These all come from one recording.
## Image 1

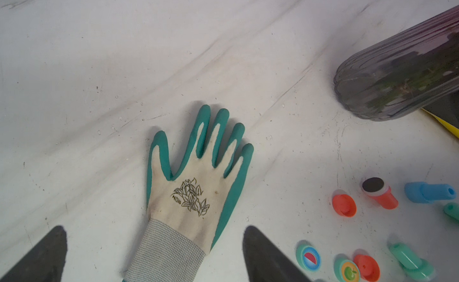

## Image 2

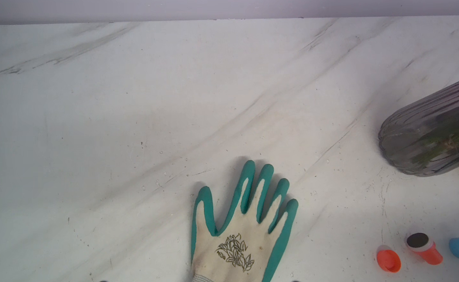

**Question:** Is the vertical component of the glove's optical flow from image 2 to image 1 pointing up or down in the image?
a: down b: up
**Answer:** b: up

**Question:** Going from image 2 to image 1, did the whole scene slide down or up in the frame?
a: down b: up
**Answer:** b: up

